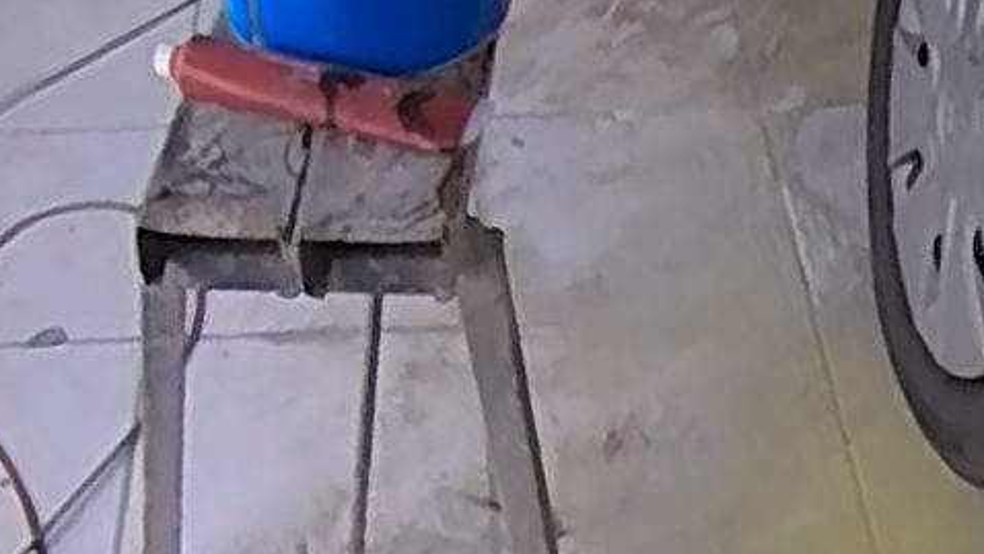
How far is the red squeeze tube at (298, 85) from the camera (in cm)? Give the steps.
Edge pixels: (158, 60), (476, 128)
Actual size ≈ 17.3 cm
Apparent size = √((476 - 158)² + (128 - 60)²) = 325 px
Focal length ≈ 1430 px
Depth = focal length × actual size / apparent size = 1430 × 17.3 / 325 = 76.1 cm
